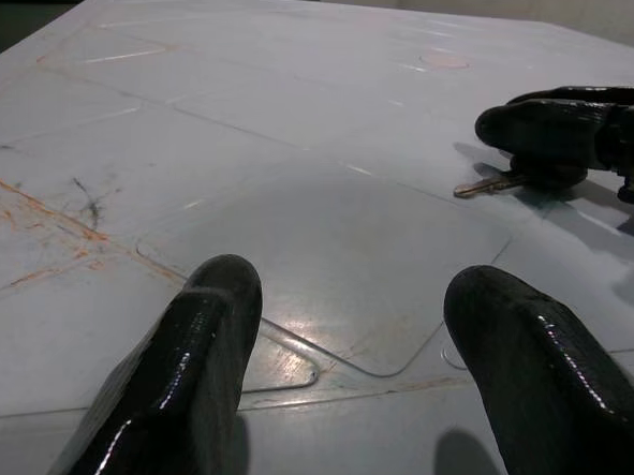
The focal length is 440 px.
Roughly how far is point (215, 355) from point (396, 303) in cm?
8.7

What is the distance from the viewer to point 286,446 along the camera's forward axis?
102 mm

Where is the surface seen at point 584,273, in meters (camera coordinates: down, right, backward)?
(0.014, 0.102, -0.165)

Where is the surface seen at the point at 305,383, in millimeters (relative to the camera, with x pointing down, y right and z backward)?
(39, -3, -117)

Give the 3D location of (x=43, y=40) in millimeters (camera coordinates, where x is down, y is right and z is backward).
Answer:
(-165, -228, -371)

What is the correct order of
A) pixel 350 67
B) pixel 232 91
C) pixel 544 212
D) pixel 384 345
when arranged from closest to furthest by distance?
1. pixel 384 345
2. pixel 544 212
3. pixel 232 91
4. pixel 350 67

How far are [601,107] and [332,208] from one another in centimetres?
13.0

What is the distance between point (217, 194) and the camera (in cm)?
19.0

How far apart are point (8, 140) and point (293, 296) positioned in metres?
0.17

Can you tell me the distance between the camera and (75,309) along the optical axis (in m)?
0.13

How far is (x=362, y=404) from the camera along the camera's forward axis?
0.369 feet

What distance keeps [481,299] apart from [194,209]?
125mm

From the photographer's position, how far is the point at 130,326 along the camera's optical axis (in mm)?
128

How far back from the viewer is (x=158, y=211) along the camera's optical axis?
0.18 meters

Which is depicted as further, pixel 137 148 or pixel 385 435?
pixel 137 148

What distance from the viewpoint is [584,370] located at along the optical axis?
0.203 ft

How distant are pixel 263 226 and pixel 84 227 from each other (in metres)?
0.07

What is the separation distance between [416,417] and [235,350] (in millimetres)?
53

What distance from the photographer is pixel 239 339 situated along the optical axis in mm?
91

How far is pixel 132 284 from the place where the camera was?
14.2 centimetres

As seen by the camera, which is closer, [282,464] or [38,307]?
[282,464]

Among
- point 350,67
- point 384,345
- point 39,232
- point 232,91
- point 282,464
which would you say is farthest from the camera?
point 350,67

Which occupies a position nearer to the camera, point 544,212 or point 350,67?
point 544,212
